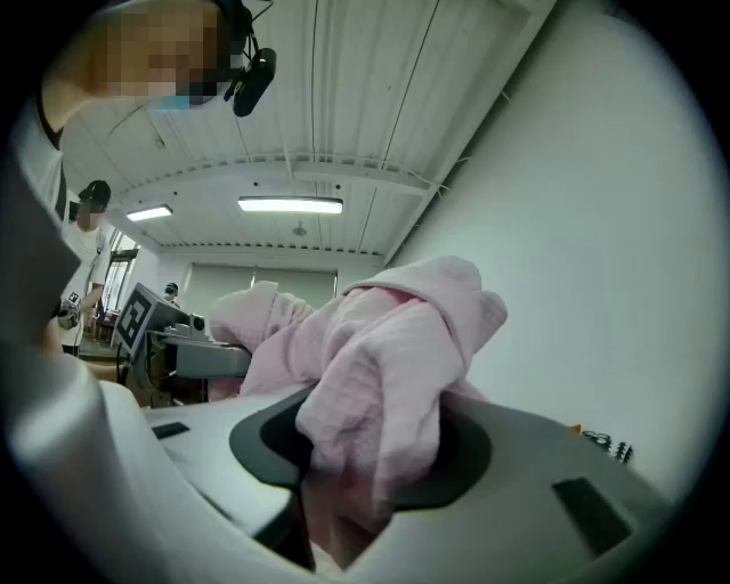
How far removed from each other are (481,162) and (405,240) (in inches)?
76.86

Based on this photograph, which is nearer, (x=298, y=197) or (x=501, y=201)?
(x=501, y=201)

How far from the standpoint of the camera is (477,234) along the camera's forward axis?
1.285 m

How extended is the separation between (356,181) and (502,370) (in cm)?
216.8

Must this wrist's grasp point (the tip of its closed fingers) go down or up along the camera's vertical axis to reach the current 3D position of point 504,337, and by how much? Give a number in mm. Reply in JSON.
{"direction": "down", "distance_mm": 252}

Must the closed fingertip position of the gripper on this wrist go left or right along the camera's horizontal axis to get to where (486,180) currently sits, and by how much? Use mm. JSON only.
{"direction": "right", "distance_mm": 1014}

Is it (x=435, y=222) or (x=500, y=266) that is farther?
(x=435, y=222)

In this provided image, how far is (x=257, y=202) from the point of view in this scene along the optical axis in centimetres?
166.4

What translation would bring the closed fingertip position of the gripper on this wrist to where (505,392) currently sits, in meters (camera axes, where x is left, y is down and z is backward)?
(-0.875, 0.588, -0.694)

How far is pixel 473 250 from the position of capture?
4.360ft

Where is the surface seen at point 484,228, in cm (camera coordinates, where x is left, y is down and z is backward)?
(-96.0, -50.3, -119.9)

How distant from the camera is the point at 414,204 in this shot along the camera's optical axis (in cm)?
222.3

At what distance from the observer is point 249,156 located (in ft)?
4.695

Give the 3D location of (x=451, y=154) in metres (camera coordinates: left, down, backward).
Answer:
(-0.809, -1.300, -1.292)

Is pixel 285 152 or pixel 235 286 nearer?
pixel 285 152

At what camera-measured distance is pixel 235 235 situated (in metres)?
2.982

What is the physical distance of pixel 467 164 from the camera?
4.413 feet

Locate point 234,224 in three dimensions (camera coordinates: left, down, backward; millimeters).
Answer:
(2475, -1242, -2640)

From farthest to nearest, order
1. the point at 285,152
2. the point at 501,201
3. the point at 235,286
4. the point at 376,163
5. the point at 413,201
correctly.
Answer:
the point at 235,286 → the point at 413,201 → the point at 376,163 → the point at 285,152 → the point at 501,201

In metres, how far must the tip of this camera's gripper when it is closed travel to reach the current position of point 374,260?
3.802

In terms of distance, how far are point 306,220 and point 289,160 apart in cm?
138.8

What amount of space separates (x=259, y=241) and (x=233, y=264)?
34.31 inches

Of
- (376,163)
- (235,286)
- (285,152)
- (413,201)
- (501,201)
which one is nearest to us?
(501,201)

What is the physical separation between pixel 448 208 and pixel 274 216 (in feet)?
8.659

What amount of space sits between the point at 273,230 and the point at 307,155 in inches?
71.73

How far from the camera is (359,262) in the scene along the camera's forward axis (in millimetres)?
3754

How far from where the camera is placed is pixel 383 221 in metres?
2.746
